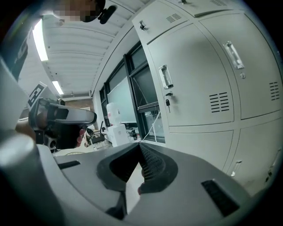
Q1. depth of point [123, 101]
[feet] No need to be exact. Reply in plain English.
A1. Somewhere near 6 feet.

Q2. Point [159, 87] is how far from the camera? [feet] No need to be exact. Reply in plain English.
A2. Maybe 1 foot.

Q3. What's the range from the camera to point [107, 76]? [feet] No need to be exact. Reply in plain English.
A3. Somewhere near 8 feet.

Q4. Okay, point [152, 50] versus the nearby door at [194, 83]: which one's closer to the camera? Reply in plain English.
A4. Closer: the nearby door at [194, 83]

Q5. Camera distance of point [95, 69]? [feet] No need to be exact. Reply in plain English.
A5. 6 feet from the camera.

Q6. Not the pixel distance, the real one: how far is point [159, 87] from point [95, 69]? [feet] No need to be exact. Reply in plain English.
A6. 9 feet

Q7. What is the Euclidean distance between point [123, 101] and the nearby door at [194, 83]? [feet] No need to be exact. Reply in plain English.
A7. Roughly 6 feet in a straight line.

